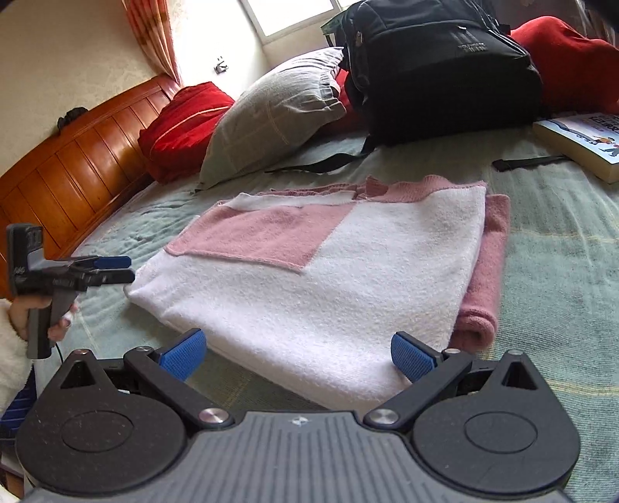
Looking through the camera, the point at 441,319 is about 15.3 cm away.
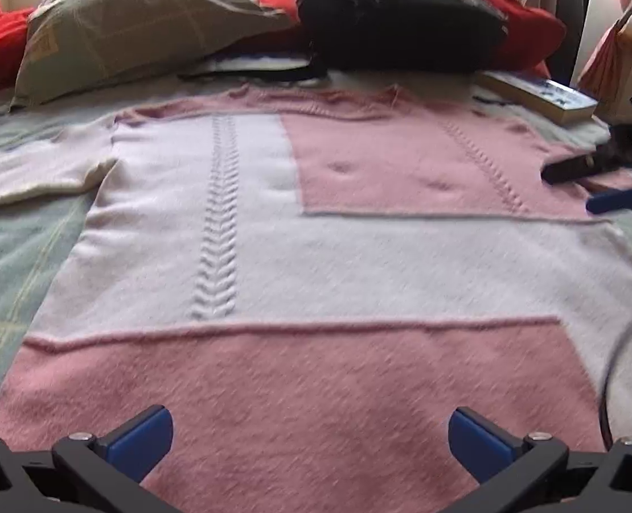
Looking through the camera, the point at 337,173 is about 32.4 cm away.
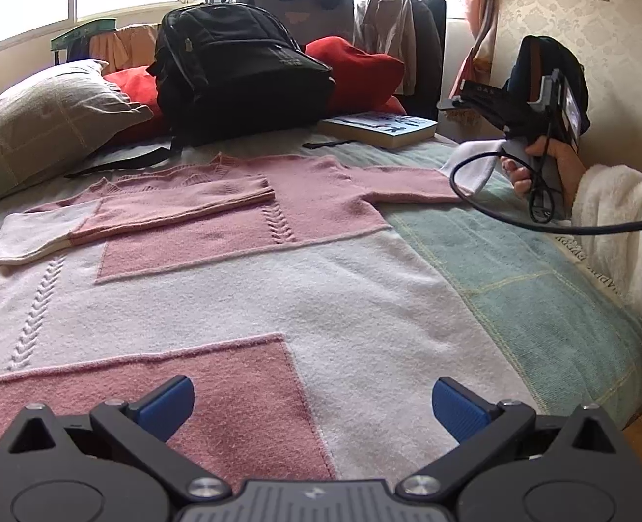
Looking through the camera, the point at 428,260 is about 33.2 cm away.
